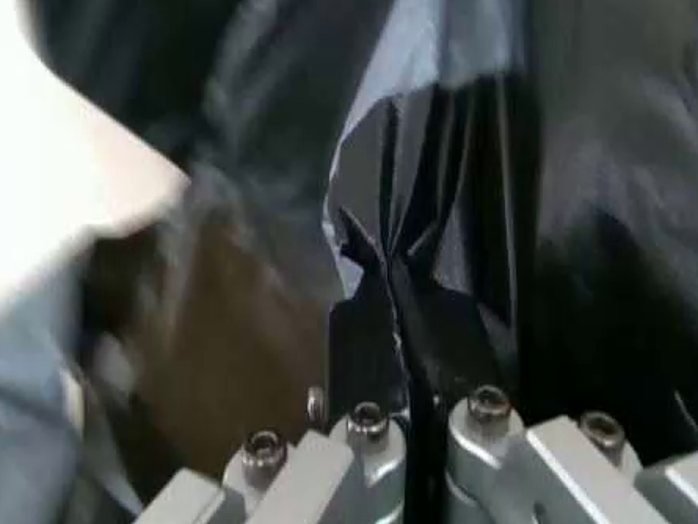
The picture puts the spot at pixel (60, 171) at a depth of 0.41 m.
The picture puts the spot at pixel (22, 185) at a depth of 0.42 m.
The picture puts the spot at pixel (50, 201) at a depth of 0.43 m.
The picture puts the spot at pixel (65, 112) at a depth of 0.38 m.
